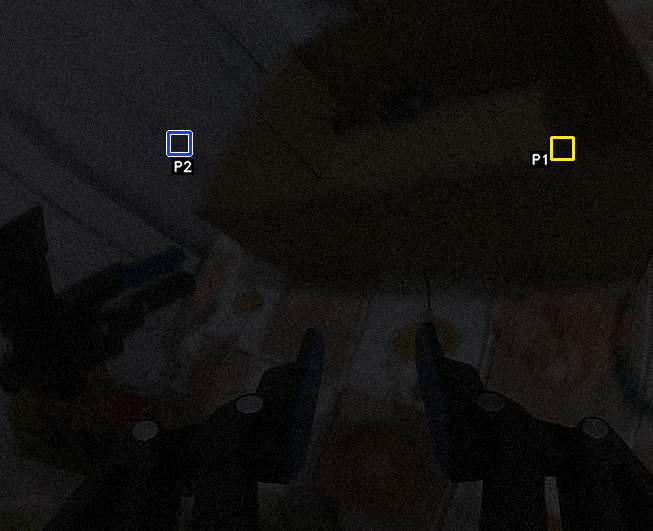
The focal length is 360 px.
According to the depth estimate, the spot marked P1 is 0.212 m from the camera.
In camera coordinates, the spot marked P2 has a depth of 1.353 m.
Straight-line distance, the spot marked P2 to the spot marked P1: 1.458 m.
